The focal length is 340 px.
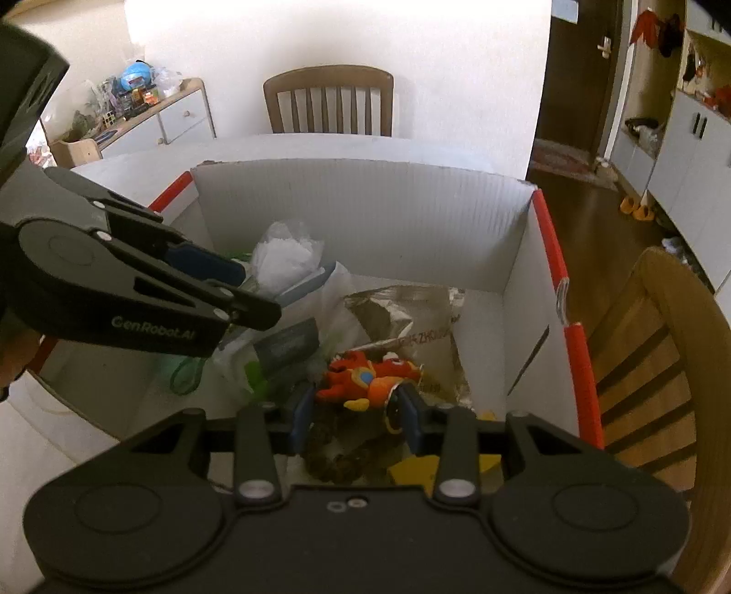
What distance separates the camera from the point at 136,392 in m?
0.22

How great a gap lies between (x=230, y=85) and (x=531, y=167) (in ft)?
6.42

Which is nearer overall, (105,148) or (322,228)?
(322,228)

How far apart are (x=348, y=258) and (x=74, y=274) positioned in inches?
9.27

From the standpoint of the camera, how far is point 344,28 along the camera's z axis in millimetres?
849

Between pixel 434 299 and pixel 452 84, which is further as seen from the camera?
pixel 452 84

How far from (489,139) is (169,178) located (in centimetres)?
108.5

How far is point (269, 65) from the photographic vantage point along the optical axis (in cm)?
98.4

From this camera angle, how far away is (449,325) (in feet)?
0.74

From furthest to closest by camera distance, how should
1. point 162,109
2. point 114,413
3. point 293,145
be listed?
1. point 162,109
2. point 293,145
3. point 114,413

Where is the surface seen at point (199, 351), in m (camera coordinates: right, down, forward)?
(-0.060, 0.015, 0.119)

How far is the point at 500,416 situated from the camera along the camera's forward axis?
0.21 m

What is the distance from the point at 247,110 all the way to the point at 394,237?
124.6 centimetres

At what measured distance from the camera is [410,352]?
0.20 meters

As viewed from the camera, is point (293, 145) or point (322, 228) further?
point (293, 145)

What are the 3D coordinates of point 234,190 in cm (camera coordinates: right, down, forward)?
(-10.3, -10.2, 25.7)

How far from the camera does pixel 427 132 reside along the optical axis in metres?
1.11

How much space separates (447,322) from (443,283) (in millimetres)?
73

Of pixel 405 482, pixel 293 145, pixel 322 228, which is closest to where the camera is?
pixel 405 482

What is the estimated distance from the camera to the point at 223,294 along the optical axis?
0.461ft

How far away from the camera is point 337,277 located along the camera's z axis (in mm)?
214

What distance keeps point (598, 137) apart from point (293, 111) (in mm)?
2535

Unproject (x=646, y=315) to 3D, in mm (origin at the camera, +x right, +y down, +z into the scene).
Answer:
(1325, 10, 1152)
